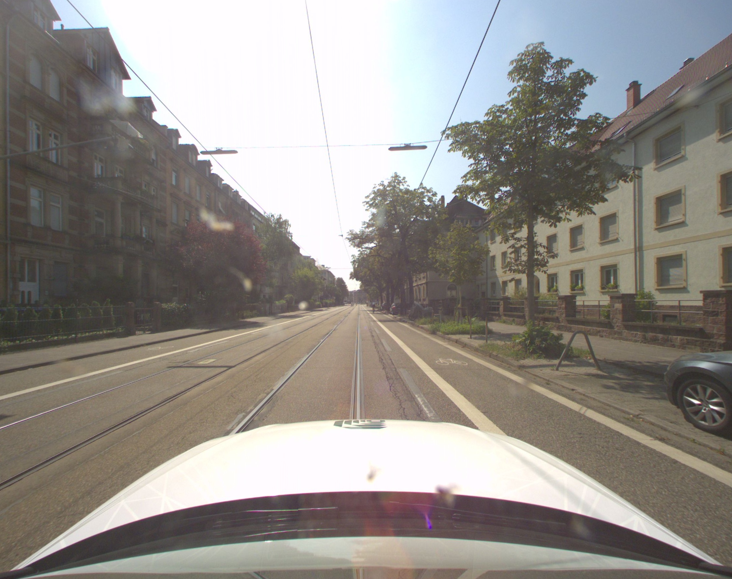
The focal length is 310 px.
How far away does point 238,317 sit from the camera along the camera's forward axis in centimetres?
2825

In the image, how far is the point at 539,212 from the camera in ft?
30.5

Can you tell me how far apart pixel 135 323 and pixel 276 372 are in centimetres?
1258

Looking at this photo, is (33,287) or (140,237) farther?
(140,237)

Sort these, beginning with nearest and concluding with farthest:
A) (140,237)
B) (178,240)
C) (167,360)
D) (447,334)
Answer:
(167,360)
(447,334)
(140,237)
(178,240)

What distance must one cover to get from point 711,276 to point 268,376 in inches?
723

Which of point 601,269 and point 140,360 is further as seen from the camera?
point 601,269

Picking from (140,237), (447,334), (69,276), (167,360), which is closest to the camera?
(167,360)

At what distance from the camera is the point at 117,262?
63.1 feet

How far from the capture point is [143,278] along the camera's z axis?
2472 centimetres

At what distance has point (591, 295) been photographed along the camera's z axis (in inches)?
818

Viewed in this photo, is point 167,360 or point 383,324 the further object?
point 383,324

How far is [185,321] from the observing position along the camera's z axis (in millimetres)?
19531

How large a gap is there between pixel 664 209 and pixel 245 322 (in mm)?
26721

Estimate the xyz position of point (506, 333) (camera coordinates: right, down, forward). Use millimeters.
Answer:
(6091, 1927, 13863)

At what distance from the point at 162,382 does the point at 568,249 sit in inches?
1004

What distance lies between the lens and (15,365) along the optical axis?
25.3 ft

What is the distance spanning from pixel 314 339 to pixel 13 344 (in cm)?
979

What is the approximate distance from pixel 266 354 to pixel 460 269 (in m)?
9.87

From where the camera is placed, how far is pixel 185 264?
23.7 m

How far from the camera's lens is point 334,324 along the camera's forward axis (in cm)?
2238

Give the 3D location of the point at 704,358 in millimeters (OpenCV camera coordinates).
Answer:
(4097, 840, 3942)

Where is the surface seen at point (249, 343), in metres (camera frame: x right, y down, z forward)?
(-4.58, 2.09, 12.05)
